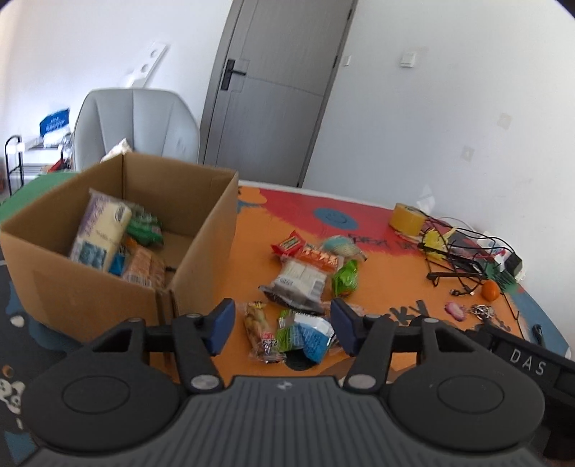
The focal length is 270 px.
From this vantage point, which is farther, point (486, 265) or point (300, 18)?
point (300, 18)

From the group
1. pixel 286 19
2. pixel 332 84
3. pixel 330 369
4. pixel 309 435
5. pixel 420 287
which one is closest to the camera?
pixel 309 435

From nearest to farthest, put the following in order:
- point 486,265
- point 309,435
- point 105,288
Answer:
point 309,435 < point 105,288 < point 486,265

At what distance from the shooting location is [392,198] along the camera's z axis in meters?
1.14

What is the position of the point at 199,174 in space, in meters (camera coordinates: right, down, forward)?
(-0.095, -0.075, 0.290)

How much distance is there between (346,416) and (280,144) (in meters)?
2.03

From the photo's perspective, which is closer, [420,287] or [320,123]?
[420,287]

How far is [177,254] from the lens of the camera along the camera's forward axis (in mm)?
286

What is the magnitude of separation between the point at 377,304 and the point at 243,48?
1.83 metres

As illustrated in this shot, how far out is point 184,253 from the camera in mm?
294

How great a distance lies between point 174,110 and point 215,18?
3.646ft

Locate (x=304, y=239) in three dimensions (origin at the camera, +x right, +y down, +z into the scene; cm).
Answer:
(3.3, -0.1, 41.2)

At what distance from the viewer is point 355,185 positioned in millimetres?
1433

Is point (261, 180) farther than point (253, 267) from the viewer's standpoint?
Yes

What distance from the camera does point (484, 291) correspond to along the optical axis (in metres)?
0.40

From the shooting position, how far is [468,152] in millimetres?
740

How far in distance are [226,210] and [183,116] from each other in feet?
2.54

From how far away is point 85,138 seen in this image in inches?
23.11

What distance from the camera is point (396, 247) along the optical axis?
48.3 centimetres

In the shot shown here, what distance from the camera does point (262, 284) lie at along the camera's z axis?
0.973 ft

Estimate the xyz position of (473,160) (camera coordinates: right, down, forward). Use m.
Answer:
(0.659, -0.278, 0.723)

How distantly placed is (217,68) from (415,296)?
179.5cm

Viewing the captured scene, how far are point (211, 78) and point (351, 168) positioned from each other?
3.645ft
